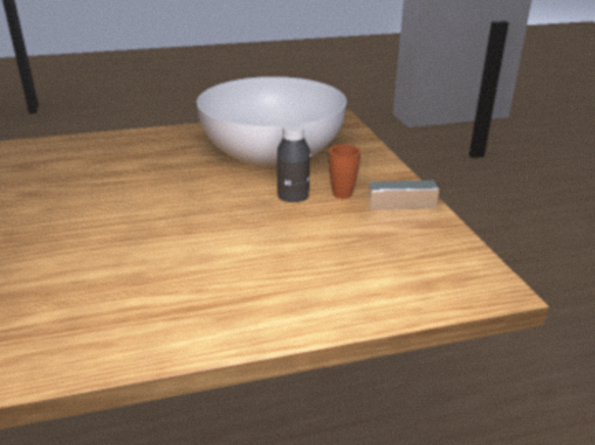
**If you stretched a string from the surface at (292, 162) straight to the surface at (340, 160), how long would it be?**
Around 6.6 cm

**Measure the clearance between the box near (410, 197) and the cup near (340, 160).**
Around 2.0 cm

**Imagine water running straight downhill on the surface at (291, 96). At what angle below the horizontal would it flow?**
Around 73 degrees

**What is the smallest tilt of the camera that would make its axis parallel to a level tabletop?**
Around 31 degrees

